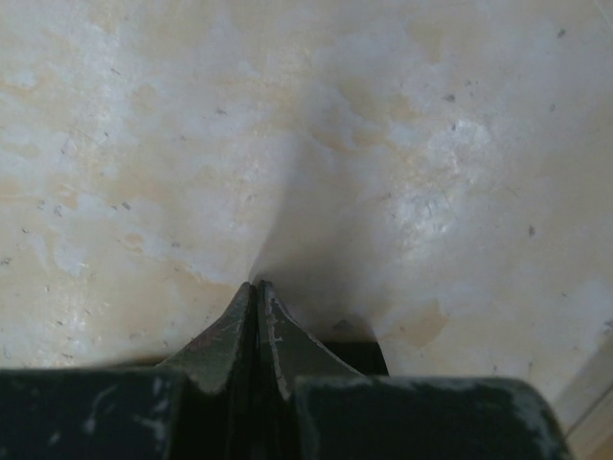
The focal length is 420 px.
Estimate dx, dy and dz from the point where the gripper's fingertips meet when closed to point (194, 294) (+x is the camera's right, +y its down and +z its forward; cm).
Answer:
(-2.5, 0.3, 0.6)

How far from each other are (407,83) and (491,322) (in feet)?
0.278

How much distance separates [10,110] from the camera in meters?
0.131

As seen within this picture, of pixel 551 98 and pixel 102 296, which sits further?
pixel 102 296

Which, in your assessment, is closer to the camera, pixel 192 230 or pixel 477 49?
pixel 477 49

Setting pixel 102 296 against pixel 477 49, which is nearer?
pixel 477 49

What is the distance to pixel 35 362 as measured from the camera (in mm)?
180

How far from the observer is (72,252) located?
0.152 metres

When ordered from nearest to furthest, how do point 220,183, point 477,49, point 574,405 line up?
point 477,49
point 220,183
point 574,405

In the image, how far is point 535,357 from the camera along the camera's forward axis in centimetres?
15.0

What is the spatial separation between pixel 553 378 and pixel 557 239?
0.055 metres

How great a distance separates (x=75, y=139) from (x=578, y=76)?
0.150 metres

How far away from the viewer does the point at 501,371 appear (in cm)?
15.4

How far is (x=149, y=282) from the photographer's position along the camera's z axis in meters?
0.154

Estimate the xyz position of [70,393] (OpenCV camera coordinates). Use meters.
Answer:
(-0.018, 0.013, 0.030)

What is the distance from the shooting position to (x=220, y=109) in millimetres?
125

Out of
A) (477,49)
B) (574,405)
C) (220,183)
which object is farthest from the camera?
(574,405)

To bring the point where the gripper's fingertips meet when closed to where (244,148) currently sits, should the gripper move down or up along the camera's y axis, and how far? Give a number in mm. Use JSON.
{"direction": "up", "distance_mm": 47}

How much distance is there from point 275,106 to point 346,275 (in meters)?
0.061

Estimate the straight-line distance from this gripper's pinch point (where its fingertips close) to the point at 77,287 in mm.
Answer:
76

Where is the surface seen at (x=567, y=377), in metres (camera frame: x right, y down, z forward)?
(0.091, 0.052, 0.152)

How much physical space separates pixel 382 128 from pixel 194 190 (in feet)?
0.207

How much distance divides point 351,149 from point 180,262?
0.073m

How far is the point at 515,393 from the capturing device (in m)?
0.034

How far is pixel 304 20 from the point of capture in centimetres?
11.3

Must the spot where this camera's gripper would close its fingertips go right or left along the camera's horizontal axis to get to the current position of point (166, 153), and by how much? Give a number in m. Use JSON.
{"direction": "left", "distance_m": 0.029}

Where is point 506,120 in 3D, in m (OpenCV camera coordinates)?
(0.055, -0.030, 0.119)
